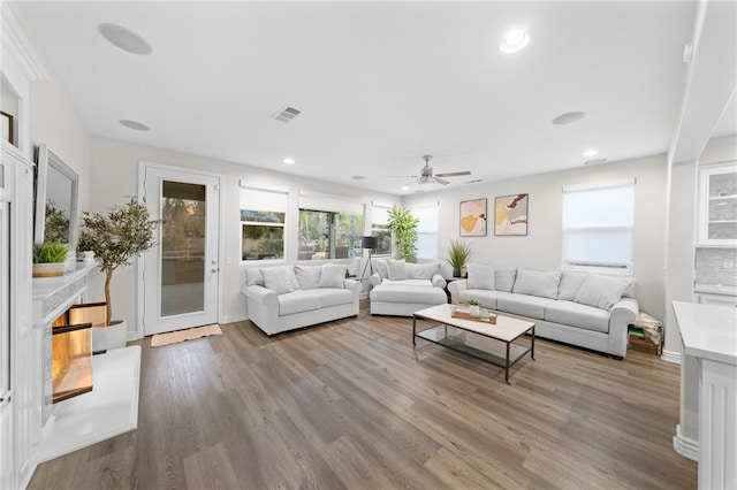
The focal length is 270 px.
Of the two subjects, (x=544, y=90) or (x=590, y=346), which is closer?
(x=544, y=90)

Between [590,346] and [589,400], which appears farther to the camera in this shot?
[590,346]

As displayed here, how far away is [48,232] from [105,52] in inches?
54.1

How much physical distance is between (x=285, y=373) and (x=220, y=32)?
9.07 feet

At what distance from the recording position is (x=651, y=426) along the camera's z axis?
6.46 ft

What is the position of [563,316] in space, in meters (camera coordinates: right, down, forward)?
(2.51, 0.93, 3.44)

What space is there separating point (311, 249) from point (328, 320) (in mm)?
1655

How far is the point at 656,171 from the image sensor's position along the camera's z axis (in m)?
3.61

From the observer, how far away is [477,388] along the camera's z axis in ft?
8.00

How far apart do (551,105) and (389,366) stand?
2900 millimetres

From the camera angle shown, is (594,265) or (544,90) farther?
(594,265)

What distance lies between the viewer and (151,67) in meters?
1.91

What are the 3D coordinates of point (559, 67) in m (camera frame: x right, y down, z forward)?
(1.29, -1.20, 1.81)

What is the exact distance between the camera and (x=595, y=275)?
378 centimetres

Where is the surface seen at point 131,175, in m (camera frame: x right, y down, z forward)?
(-3.04, -0.90, 3.44)

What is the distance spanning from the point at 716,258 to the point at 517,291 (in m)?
2.14

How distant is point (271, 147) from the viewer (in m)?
3.54

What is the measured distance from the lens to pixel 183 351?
3137 millimetres

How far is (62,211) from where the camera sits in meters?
2.25

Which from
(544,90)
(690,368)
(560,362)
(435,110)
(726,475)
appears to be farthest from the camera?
(560,362)

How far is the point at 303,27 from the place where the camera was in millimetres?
1521

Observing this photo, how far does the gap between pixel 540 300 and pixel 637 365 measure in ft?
3.90

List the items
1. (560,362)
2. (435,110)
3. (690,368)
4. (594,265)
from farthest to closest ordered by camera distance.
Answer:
(594,265), (560,362), (435,110), (690,368)
